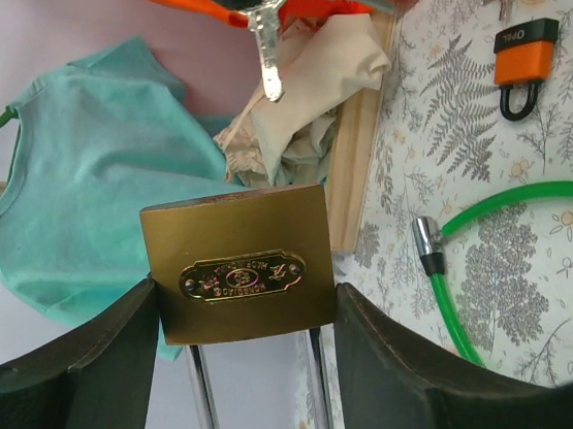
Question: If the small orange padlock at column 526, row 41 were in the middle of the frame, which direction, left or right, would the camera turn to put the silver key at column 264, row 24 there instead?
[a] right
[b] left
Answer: [b]

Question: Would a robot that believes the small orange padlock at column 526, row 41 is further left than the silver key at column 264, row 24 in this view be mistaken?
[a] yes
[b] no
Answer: [a]

